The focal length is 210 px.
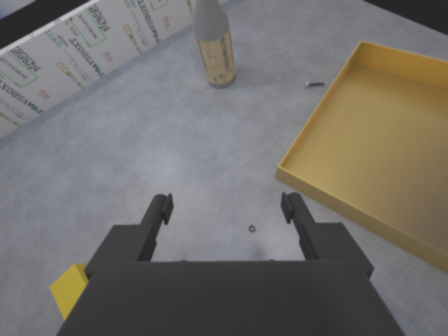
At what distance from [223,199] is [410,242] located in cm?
26.6

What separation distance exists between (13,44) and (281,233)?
2.132 ft

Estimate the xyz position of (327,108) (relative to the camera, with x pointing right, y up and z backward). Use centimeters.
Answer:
(20.3, 11.6, -41.3)

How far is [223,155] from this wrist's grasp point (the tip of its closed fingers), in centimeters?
26.4

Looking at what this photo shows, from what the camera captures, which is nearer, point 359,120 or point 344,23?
point 359,120

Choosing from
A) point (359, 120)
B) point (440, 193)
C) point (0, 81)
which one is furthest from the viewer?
point (0, 81)

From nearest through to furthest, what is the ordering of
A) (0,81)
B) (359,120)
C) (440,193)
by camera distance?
(440,193) < (359,120) < (0,81)

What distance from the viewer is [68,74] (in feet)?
1.723

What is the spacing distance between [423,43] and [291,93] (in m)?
0.301

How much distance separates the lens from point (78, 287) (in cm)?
32.4

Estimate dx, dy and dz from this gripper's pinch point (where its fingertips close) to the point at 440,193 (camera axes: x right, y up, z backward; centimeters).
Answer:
(32.5, -1.6, -16.8)

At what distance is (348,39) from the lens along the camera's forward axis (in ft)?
1.594

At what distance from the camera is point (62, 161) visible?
0.469 metres

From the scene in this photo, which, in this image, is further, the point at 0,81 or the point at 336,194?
the point at 0,81

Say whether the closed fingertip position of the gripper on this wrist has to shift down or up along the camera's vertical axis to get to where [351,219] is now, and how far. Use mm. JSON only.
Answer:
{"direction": "down", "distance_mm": 56}

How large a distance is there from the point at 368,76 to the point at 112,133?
0.561 meters

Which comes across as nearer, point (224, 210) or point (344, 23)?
point (224, 210)

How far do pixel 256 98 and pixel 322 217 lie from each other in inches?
10.82

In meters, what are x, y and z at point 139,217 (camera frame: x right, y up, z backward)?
(-0.155, -0.090, -0.384)

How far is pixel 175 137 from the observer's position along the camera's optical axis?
447mm

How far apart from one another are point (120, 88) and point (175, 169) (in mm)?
297

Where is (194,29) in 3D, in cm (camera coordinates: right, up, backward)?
(-5.3, 24.7, -37.7)

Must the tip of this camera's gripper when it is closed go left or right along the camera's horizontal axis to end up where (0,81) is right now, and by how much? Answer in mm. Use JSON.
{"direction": "left", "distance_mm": 489}

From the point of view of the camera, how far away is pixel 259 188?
370 mm

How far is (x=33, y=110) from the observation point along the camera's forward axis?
21.07 inches

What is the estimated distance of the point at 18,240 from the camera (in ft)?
1.328

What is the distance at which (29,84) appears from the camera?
49.3 centimetres
